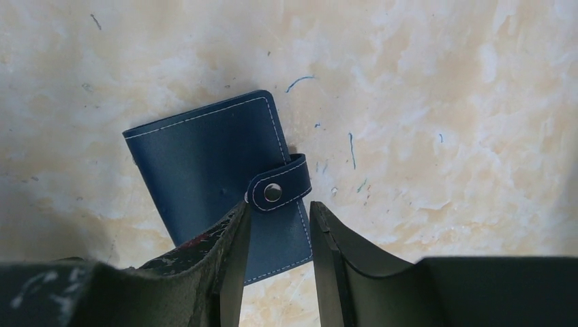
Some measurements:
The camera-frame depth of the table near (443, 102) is one hundred ninety-five millimetres.
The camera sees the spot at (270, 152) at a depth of one hundred fifty-nine millimetres.
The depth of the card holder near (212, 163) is one hundred fifty-five millimetres.
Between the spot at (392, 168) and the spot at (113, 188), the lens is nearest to the spot at (113, 188).
